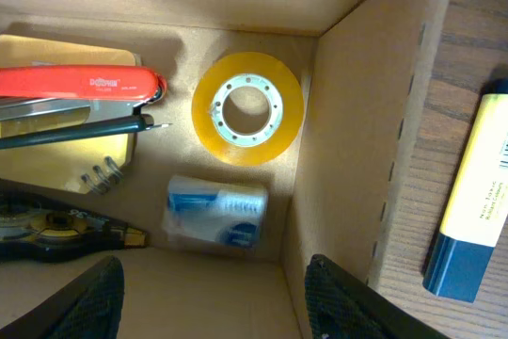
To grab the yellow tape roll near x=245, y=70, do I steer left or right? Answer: right
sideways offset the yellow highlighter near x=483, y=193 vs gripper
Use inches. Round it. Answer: right: 5in
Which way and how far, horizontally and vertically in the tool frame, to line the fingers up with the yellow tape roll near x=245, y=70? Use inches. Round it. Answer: right: 1in / up: 2in
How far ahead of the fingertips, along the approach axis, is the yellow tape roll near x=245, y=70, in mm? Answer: 86mm
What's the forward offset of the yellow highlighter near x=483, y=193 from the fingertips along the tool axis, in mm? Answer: 63mm
